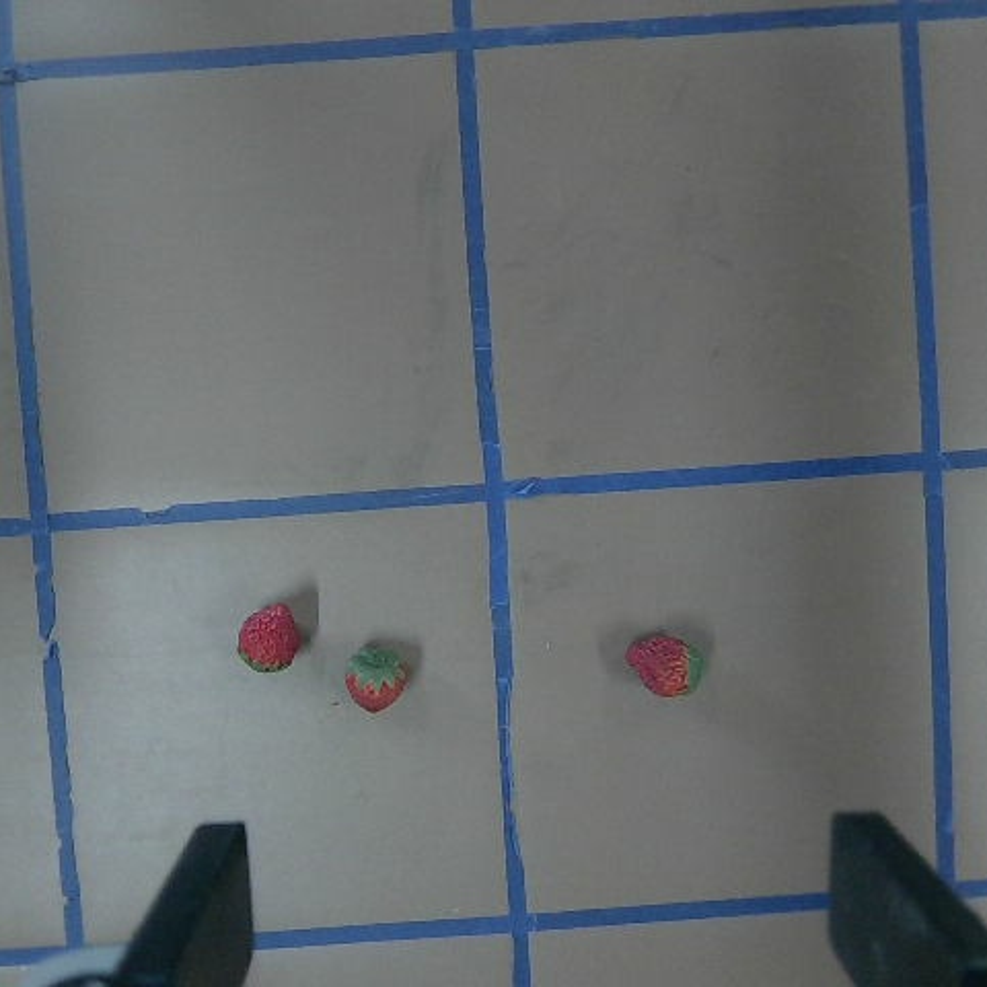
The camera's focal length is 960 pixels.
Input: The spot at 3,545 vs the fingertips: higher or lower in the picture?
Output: Higher.
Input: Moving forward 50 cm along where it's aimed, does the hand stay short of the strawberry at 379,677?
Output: No.
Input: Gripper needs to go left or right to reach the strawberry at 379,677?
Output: Left.
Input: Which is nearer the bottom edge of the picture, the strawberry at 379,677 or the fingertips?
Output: The fingertips.
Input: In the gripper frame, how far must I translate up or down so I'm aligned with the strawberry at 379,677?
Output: Down by 6.9 cm.
